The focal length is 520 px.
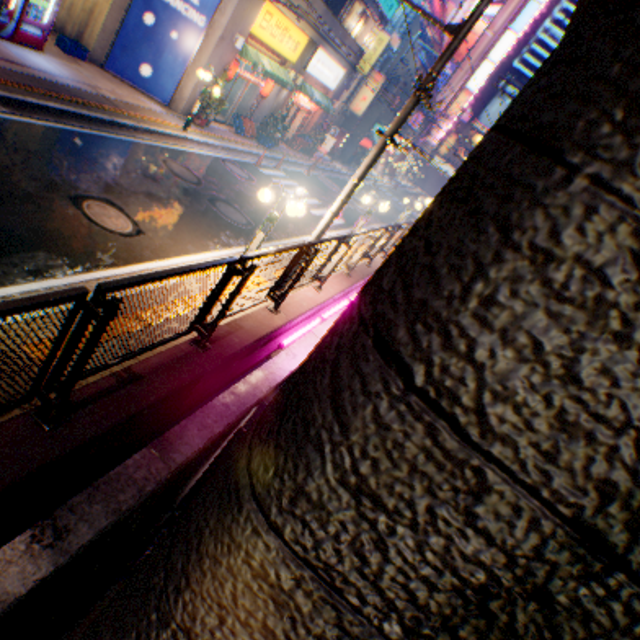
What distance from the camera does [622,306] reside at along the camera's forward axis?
0.76m

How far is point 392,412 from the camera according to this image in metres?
0.89

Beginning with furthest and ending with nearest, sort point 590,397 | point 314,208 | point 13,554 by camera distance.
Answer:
1. point 314,208
2. point 13,554
3. point 590,397

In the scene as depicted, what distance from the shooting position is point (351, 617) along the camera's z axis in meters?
0.99

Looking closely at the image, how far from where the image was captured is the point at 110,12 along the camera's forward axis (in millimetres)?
18516

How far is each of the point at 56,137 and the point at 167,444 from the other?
971 cm

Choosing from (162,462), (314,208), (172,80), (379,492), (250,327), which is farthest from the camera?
(314,208)

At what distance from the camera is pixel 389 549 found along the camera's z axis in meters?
0.93

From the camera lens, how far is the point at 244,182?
20.1 meters

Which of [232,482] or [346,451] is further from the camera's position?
[232,482]

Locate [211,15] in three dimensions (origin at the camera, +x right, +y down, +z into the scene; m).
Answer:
(-4.08, -11.07, 19.54)

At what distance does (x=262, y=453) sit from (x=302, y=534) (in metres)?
0.19

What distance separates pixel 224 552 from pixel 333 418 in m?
0.41

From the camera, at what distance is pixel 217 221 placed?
578 inches

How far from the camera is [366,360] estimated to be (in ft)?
3.07

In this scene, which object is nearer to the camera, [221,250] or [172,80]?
[221,250]

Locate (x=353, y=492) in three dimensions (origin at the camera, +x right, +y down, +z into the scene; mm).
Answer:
(56, 312, 933)

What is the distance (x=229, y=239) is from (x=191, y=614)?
13456 millimetres

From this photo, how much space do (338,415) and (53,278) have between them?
26.4 feet

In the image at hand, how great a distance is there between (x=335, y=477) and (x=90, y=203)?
11131 millimetres

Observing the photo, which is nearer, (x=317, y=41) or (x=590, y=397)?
(x=590, y=397)

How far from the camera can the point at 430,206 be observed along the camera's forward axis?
1.09 metres

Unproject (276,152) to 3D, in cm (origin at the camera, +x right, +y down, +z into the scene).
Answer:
(-250, -900, 2889)
